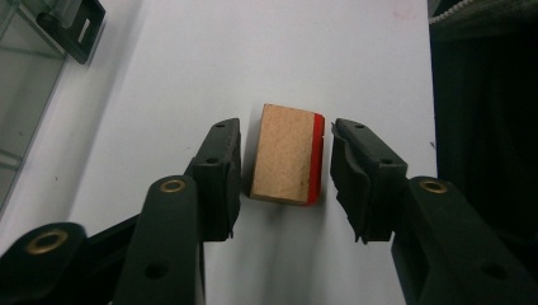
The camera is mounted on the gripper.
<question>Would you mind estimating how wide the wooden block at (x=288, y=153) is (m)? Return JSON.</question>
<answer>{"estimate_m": 0.025}</answer>
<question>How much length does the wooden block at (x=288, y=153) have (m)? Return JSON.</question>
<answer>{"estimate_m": 0.037}</answer>
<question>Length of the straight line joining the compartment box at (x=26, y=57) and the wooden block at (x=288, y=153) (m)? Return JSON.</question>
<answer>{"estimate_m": 0.098}</answer>
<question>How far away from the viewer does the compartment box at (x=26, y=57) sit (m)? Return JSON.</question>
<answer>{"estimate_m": 0.095}</answer>
